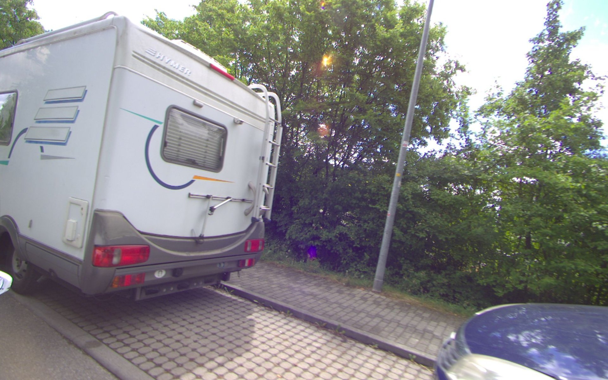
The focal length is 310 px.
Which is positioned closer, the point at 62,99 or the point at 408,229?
the point at 62,99

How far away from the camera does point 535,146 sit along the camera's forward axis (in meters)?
6.13

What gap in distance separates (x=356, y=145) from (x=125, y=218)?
5.27 meters

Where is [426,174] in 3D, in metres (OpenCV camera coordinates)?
(2.79, -0.52, 7.22)

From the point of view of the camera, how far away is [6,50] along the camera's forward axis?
12.3 ft

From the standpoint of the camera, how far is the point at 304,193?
771 cm

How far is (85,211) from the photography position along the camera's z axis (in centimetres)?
257

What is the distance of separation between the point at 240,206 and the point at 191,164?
36.5 inches

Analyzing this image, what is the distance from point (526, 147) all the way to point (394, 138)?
2831mm

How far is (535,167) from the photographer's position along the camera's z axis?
6011mm

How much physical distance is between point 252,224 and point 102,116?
2043 millimetres

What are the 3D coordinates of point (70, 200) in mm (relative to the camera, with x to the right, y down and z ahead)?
(-2053, 21, 2735)

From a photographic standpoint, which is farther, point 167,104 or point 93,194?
point 167,104

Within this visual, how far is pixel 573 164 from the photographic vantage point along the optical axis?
5.67 metres

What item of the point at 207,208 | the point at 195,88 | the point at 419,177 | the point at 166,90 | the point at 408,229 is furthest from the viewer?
the point at 419,177

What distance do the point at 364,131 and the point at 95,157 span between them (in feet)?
19.0

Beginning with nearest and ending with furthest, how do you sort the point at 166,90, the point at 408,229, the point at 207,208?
the point at 166,90 → the point at 207,208 → the point at 408,229

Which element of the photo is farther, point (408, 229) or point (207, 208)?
point (408, 229)

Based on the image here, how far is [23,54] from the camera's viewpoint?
11.5 feet

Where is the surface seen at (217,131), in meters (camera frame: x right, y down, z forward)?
(-1.00, -0.74, 3.56)

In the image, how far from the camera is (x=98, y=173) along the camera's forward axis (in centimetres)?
255

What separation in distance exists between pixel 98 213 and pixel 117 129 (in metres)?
0.68

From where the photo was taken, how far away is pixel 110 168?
2564 mm
